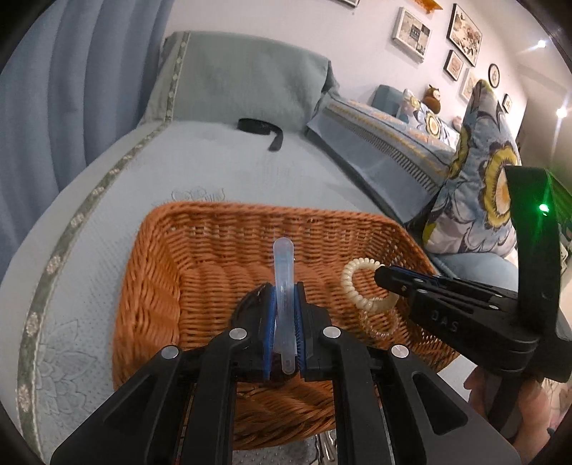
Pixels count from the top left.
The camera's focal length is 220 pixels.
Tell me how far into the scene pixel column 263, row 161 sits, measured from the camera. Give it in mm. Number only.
507
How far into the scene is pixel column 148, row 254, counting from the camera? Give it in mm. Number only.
138
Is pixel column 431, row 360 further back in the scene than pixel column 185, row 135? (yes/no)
No
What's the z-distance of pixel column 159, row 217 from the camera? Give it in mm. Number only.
166
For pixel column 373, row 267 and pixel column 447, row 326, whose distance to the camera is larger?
pixel column 373, row 267
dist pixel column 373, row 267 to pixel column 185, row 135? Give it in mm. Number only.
654
